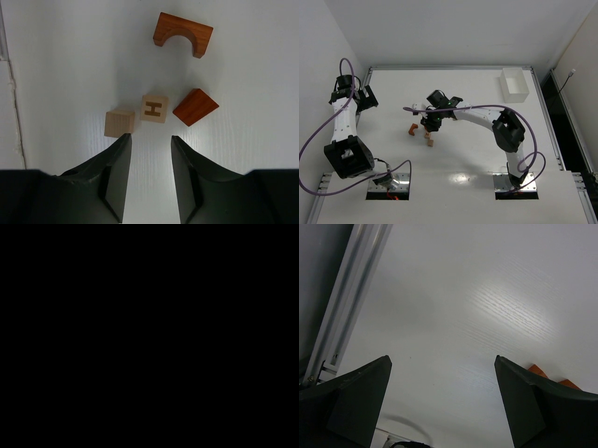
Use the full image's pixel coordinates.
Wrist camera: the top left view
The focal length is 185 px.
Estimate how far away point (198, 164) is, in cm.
8.7
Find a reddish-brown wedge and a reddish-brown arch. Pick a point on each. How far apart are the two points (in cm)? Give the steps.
Reddish-brown wedge: pixel (196, 107), depth ≈ 21.1 cm
Reddish-brown arch: pixel (183, 34), depth ≈ 21.6 cm
Gap in the image plane ≈ 8.8 cm
Depth gap = 21.6 - 21.1 = 0.5 cm
Total distance = sqrt(gap in the image plane^2 + depth gap^2) = sqrt(8.8^2 + 0.5^2) = 8.8 cm
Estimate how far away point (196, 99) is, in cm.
20.2
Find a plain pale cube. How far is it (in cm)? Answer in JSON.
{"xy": [119, 123], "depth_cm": 21.7}
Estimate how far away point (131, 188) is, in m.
0.257
